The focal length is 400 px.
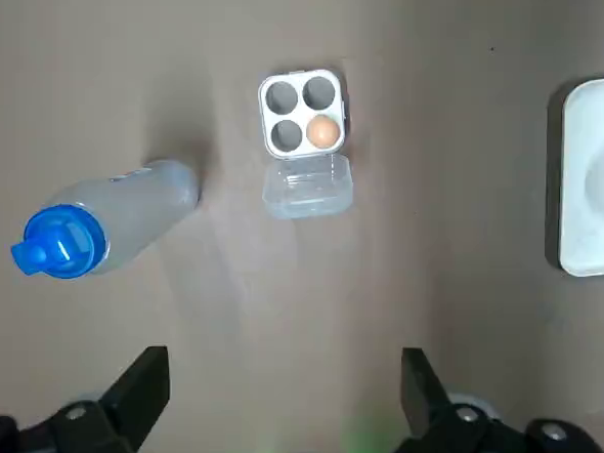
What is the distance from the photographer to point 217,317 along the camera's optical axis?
610mm

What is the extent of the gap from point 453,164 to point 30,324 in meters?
0.682

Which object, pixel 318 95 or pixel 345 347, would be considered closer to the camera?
pixel 318 95

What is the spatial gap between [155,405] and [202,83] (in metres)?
0.471

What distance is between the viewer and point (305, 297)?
0.596 m

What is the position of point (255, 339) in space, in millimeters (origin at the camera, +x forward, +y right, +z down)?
(617, -72, 175)

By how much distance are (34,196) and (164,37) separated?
0.295 meters

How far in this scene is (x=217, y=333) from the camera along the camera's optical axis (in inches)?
24.31

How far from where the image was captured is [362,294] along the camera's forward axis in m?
0.590

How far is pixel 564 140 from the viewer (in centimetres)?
51.8

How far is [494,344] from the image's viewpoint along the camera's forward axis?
0.600 m

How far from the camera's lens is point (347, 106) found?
52.2cm

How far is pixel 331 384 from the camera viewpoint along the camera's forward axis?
0.631 meters

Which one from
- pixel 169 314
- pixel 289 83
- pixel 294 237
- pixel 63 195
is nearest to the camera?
pixel 63 195

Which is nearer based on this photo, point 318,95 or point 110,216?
point 110,216

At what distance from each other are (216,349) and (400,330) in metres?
0.287

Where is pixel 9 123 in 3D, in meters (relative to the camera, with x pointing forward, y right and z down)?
(0.548, -0.402, -0.141)

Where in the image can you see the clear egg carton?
(302, 107)
